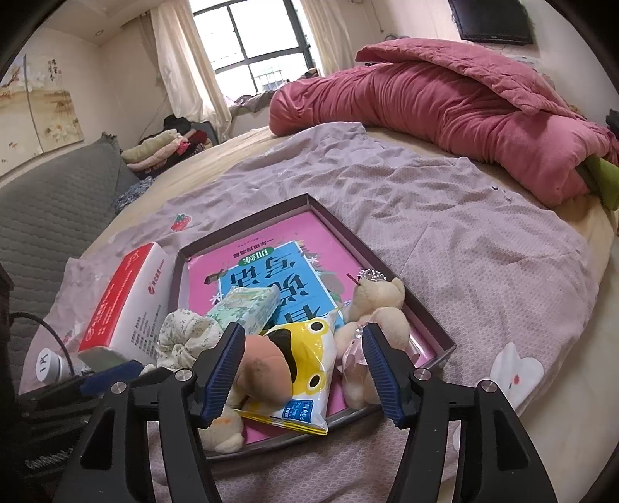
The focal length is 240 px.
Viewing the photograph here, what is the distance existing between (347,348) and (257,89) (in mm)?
3777

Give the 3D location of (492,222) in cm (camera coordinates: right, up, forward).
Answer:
(23.7, 5.3, 23.2)

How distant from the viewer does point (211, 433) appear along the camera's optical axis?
0.403 ft

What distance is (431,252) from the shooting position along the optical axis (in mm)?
229

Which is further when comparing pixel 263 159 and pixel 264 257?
pixel 263 159

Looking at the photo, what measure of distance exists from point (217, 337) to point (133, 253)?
229 millimetres

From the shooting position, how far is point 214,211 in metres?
0.50

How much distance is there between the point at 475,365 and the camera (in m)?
0.14

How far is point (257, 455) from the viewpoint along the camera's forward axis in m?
0.13

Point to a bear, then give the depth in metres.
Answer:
(377,305), 0.171 metres

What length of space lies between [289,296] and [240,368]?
11.9 cm

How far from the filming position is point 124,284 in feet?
0.70

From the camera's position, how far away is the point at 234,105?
7.525 feet

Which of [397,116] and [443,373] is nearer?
[443,373]

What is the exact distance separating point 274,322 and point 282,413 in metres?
0.11

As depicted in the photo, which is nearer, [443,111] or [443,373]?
[443,373]

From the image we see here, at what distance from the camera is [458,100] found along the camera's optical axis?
0.34 metres

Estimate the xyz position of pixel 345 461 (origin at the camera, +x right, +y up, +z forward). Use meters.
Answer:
(0.027, -0.133, 0.120)

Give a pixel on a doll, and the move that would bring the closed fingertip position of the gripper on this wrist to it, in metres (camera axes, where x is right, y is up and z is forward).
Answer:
(259, 367), offset (-0.029, -0.025, 0.004)
